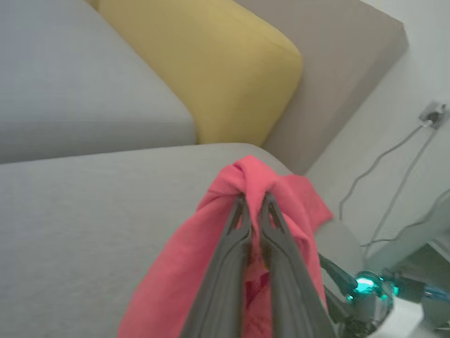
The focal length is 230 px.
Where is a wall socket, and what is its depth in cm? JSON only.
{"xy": [436, 113], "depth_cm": 78.6}
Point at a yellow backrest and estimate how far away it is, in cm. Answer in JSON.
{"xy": [224, 59], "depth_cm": 73.2}
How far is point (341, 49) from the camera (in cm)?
82.2
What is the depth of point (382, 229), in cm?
87.1
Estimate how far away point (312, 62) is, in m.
0.890
